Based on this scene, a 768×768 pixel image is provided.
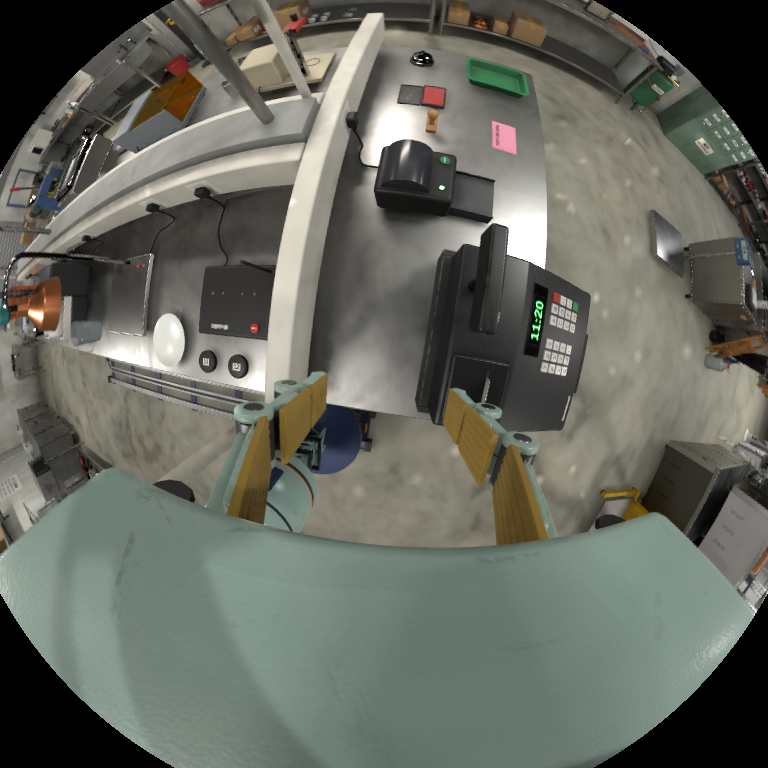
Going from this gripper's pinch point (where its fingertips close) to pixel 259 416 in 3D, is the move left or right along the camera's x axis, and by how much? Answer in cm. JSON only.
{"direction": "left", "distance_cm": 6.1}

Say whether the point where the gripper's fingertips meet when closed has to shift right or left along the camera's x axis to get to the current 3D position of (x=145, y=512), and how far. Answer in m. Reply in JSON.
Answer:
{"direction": "left", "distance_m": 0.035}

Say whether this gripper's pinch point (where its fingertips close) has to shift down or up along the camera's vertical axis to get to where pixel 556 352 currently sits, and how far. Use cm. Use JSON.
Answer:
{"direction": "up", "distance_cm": 8.3}

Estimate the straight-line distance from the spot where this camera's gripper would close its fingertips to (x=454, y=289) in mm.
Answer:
328

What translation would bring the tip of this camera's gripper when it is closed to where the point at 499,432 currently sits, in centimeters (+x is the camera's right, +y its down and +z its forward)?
(6.3, 1.0, -6.1)

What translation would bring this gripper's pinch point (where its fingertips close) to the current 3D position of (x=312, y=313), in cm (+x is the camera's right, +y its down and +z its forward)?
(-16.4, -17.6, 36.6)

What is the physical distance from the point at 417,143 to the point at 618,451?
2.48m

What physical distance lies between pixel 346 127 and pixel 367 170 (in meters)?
0.14

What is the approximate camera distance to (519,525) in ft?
0.24

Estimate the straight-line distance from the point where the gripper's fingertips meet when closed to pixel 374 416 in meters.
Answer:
1.34

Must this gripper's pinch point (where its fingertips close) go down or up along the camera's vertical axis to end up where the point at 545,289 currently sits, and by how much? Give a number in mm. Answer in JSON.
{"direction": "up", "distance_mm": 198}

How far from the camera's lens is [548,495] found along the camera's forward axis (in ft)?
5.46

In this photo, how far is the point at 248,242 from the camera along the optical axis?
0.60m

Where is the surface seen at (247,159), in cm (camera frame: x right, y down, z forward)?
(-30.9, -50.9, 38.5)

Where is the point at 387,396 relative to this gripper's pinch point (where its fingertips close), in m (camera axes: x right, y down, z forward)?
(0.007, 0.014, 0.476)

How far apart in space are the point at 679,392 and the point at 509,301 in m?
2.84

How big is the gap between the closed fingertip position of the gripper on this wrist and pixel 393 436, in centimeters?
144.7

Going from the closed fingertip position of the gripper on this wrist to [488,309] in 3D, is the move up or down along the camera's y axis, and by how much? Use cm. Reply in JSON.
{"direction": "up", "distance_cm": 11.6}

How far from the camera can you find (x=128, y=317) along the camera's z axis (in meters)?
0.63

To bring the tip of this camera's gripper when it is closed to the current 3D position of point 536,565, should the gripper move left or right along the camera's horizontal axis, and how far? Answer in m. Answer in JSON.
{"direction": "right", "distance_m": 0.018}
